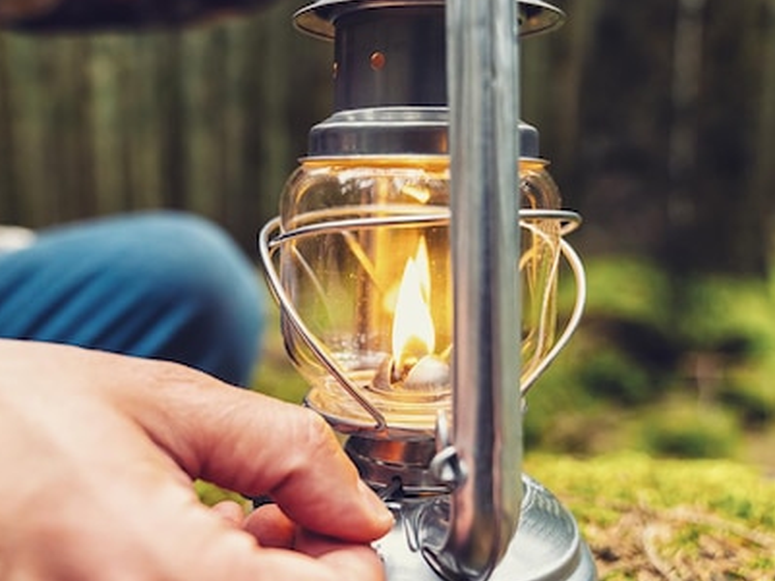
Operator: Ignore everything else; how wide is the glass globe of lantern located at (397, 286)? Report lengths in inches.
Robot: Just about 3.5 inches.
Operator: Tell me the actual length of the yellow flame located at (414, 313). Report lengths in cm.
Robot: I'd put the yellow flame located at (414, 313) at 3.9 centimeters.
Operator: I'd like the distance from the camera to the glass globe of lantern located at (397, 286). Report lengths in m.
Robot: Approximately 0.367 meters.
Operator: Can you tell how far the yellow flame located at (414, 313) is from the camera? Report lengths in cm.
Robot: I'd estimate 35.0 centimeters.
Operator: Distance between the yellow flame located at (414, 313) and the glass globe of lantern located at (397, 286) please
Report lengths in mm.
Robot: Estimated: 19 millimeters.
